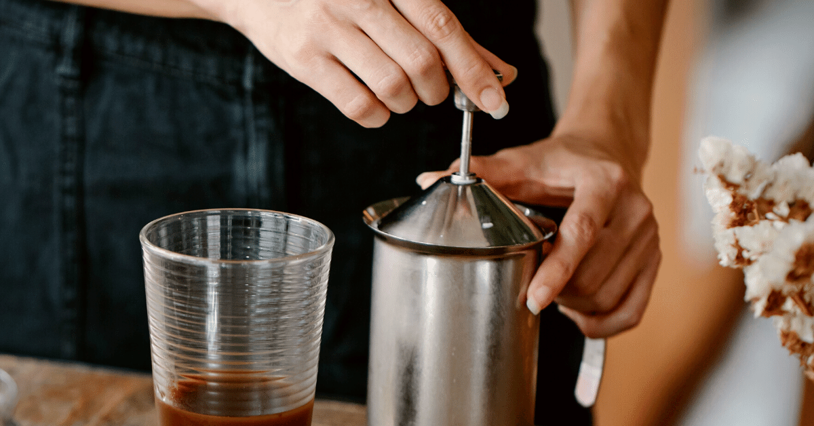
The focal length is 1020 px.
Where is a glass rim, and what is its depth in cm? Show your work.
Location: (210, 260)
Edges: (138, 239), (334, 239)
Apparent size = 334 - 138 = 196 px
True size ≈ 8.7 cm
Depth = focal length * true size / apparent size = 1020 * 8.7 / 196 = 45.3 cm
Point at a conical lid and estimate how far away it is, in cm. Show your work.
Location: (461, 218)
Edges: (369, 222), (553, 223)
Apparent size = sqrt((553 - 369)^2 + (223 - 222)^2) = 184 px
True size ≈ 8.8 cm
Depth = focal length * true size / apparent size = 1020 * 8.8 / 184 = 48.8 cm
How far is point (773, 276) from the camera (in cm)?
42.5
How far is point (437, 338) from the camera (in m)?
0.487
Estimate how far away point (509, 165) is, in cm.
63.4
